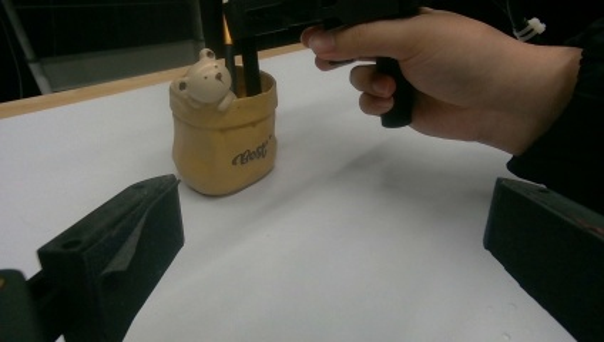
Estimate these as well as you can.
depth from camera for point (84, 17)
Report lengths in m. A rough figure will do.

1.37m

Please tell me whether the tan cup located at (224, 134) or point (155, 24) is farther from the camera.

point (155, 24)

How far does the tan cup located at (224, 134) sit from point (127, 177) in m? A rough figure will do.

0.10m

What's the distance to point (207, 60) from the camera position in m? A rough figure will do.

0.19m

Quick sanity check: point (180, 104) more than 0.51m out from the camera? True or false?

false

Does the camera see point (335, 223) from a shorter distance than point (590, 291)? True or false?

false

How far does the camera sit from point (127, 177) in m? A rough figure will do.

0.25m

